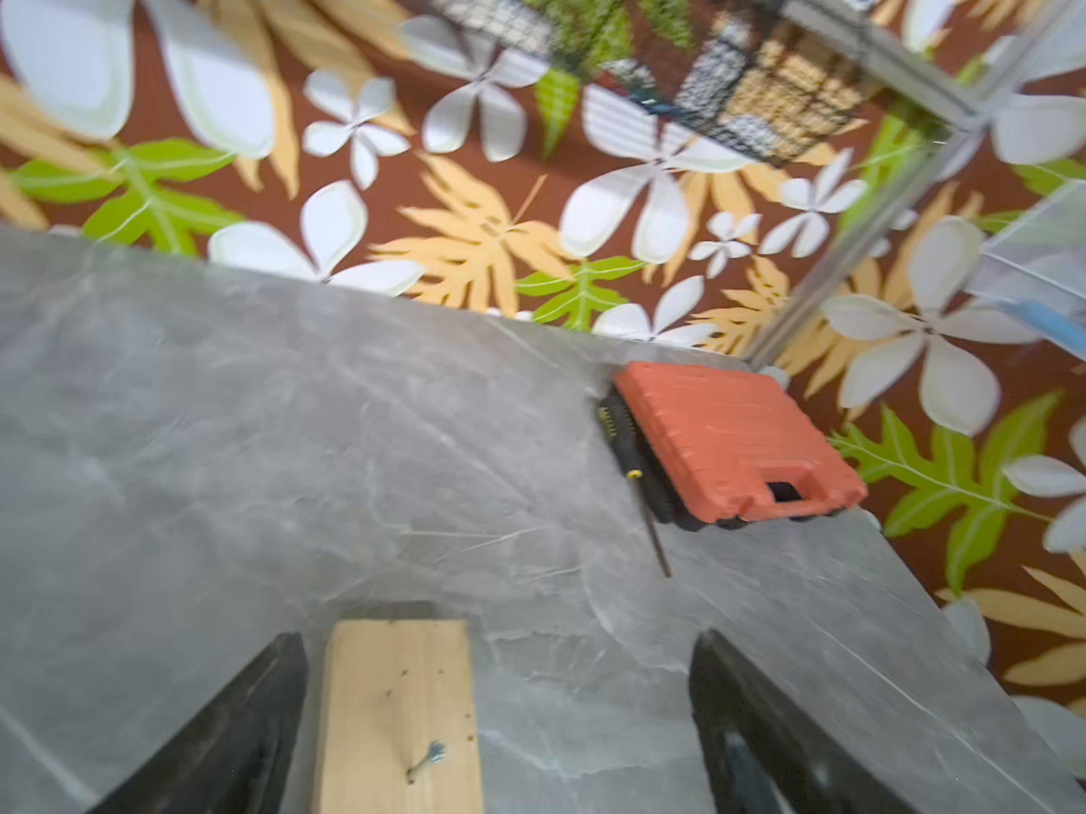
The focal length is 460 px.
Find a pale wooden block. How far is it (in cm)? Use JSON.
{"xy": [397, 693], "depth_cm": 24.4}
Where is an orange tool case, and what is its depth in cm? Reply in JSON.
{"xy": [727, 456], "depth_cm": 47.2}
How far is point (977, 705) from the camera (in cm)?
44.7
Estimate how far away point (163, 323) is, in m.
0.402
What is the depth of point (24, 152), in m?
0.395
